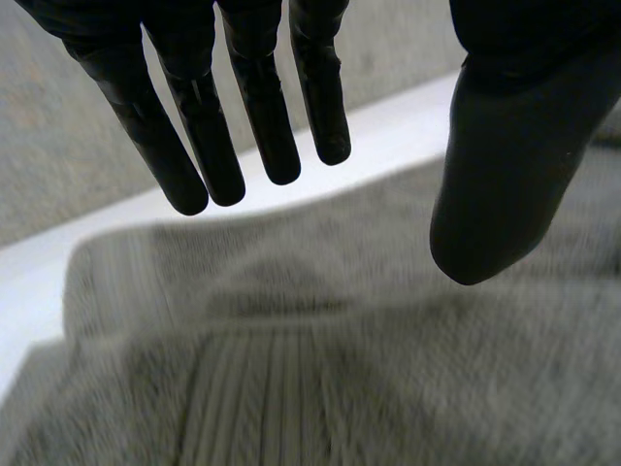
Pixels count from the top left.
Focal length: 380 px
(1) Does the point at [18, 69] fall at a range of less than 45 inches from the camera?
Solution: yes
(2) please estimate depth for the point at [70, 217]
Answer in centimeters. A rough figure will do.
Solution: The point at [70, 217] sits 54 centimeters from the camera.
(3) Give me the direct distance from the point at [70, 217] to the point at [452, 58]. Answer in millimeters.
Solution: The estimated distance from the point at [452, 58] to the point at [70, 217] is 729 millimeters.
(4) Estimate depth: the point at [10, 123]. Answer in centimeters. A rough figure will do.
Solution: Looking through the camera, the point at [10, 123] is about 48 centimeters away.
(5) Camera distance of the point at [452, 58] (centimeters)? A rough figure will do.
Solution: The camera sees the point at [452, 58] at a depth of 74 centimeters.
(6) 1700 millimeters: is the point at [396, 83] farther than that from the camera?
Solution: no
